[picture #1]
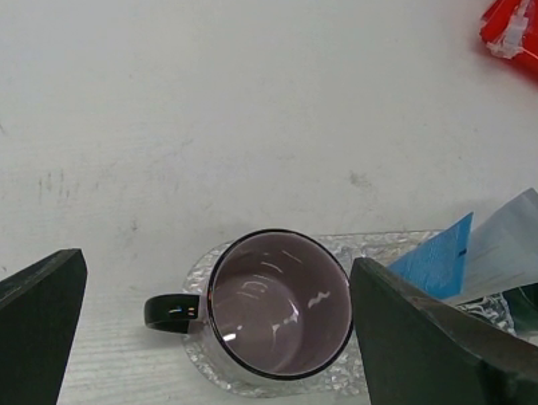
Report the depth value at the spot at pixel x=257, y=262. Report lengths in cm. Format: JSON {"result_cm": 36.0}
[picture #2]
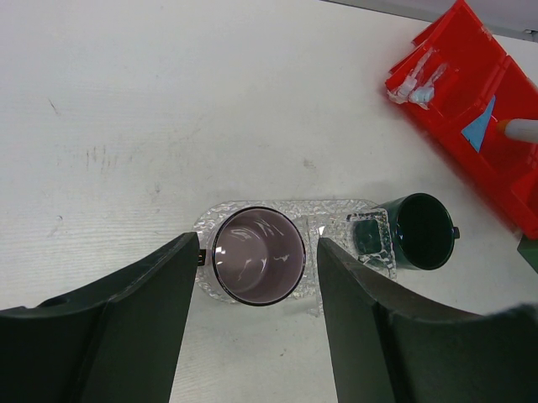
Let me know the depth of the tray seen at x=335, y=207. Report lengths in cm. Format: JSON {"result_cm": 43.6}
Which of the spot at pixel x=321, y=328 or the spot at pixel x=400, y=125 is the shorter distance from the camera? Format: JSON {"result": "spot at pixel x=321, y=328"}
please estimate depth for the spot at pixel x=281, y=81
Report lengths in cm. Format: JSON {"result_cm": 44.3}
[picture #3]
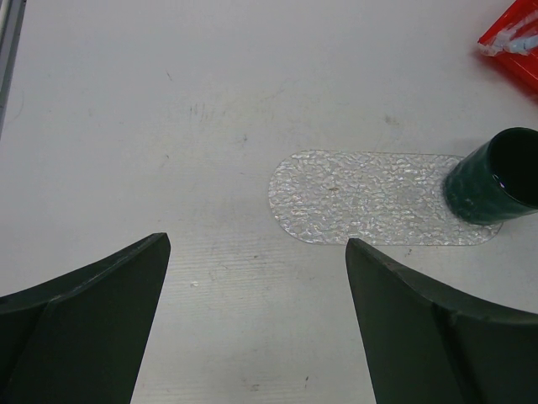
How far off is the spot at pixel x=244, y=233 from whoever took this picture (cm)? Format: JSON {"result_cm": 37.3}
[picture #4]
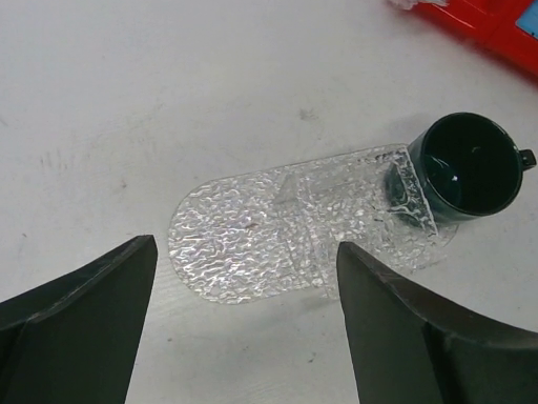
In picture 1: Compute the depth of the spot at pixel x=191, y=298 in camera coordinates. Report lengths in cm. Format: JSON {"result_cm": 30.2}
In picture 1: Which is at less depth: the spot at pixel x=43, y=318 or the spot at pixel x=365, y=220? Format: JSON {"result": "spot at pixel x=43, y=318"}
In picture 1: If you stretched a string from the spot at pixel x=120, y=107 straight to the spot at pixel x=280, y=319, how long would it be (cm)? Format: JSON {"result_cm": 21.4}
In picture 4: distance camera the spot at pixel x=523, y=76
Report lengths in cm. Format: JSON {"result_cm": 47.6}
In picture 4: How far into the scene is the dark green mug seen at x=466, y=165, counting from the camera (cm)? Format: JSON {"result_cm": 39.8}
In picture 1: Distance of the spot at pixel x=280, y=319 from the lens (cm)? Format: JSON {"result_cm": 38.1}
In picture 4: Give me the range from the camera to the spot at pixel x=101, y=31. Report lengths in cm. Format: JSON {"result_cm": 41.6}
